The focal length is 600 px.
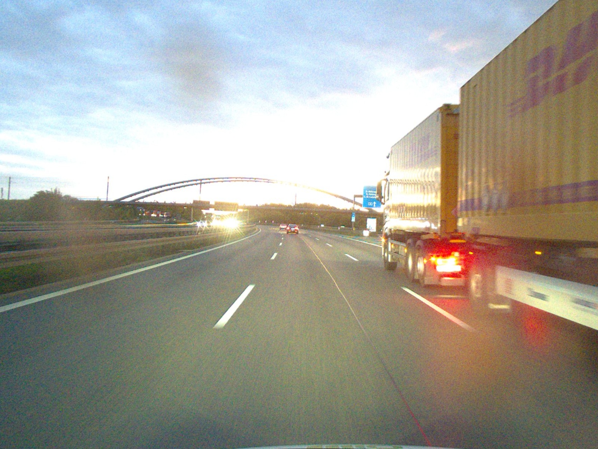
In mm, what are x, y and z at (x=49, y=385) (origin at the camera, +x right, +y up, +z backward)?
(-2333, -1434, -5755)

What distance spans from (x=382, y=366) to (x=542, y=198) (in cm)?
282

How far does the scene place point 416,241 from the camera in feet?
51.9

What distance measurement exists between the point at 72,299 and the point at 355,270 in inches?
407

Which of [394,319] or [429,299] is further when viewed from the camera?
[429,299]

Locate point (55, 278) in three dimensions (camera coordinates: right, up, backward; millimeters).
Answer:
(-6023, -1268, -15230)

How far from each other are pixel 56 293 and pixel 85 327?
4.44m

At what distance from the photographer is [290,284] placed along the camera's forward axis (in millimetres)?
15347

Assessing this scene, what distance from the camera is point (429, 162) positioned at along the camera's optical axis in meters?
14.0

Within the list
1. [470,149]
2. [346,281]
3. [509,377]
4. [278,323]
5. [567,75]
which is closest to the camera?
[509,377]

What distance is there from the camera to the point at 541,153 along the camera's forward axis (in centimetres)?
732

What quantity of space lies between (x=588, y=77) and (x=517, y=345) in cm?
333

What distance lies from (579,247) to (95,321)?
709cm

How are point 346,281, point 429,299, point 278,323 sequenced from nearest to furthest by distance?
point 278,323, point 429,299, point 346,281

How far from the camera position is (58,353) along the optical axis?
23.6 feet

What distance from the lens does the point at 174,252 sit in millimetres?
29183

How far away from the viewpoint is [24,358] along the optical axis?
22.4 ft

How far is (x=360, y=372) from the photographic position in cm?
637

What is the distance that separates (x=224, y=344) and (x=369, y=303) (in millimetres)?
4595

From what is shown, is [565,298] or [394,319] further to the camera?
[394,319]

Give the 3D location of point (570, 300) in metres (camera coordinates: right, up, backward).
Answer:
(3.07, -0.81, -6.69)

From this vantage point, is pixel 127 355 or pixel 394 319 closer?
pixel 127 355

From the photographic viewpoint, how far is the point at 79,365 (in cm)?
658
